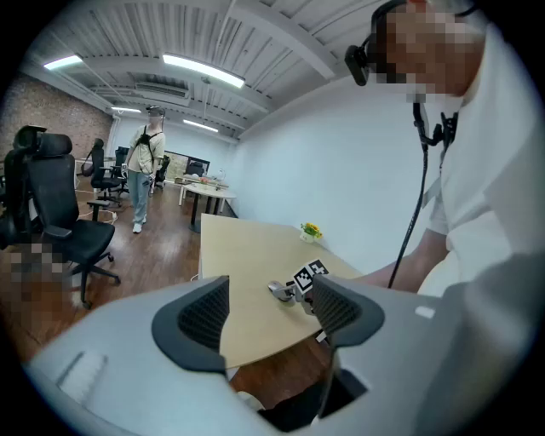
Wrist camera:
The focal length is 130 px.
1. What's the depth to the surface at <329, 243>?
1.1 meters
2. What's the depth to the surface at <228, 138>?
5.0 meters
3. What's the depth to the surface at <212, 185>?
2.4 meters
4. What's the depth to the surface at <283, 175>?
1.9 meters
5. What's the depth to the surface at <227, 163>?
5.6 meters
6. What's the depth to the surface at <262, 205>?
2.3 meters
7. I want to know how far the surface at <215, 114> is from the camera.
3.4 meters
